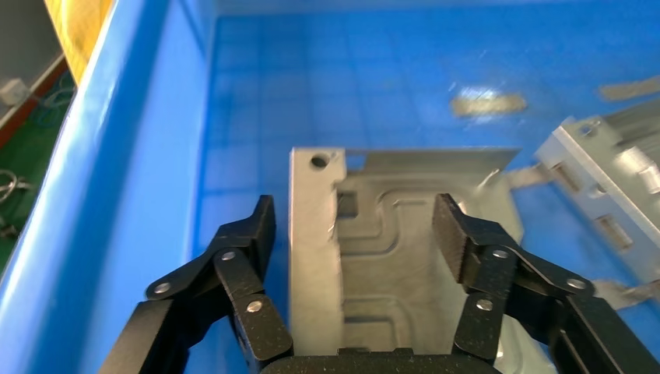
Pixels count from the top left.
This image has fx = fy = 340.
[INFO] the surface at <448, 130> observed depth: 0.22 meters.
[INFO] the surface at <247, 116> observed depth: 0.23 meters.
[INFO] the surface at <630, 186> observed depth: 0.17 meters.
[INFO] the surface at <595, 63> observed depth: 0.26 meters.
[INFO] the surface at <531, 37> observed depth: 0.27 meters.
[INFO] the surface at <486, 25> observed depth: 0.28 meters.
